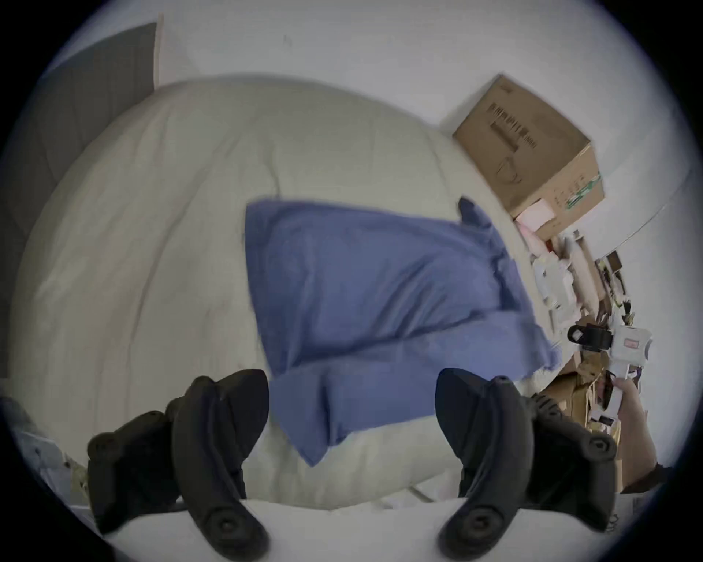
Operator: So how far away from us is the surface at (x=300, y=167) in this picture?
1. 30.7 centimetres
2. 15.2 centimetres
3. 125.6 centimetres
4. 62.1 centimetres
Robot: 1.
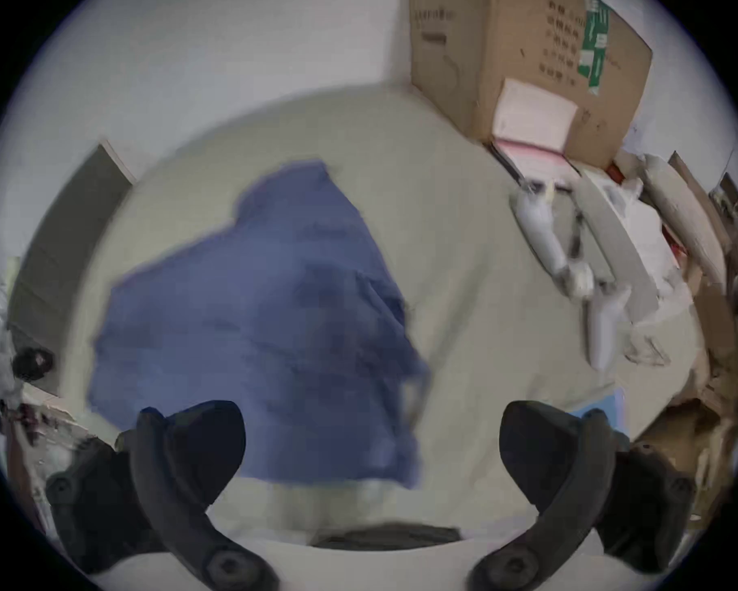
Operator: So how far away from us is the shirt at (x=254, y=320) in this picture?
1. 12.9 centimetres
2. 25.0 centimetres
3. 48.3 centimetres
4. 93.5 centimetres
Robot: 2.
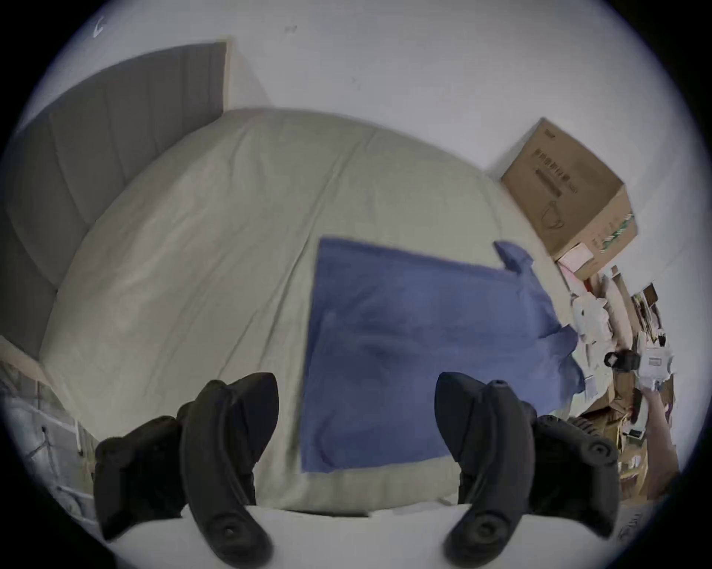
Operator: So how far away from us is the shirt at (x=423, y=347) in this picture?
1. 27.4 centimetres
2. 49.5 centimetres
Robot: 1.
